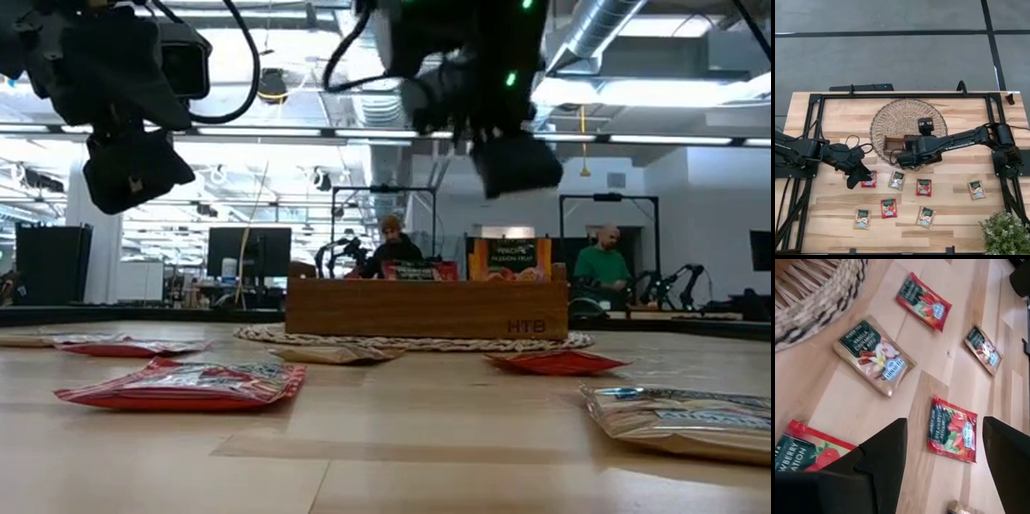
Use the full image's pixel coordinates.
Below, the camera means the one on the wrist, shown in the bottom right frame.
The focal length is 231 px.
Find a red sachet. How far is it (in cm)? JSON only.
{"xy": [953, 429], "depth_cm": 27.8}
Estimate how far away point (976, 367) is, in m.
0.35
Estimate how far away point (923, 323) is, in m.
0.31
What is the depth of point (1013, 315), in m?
0.49
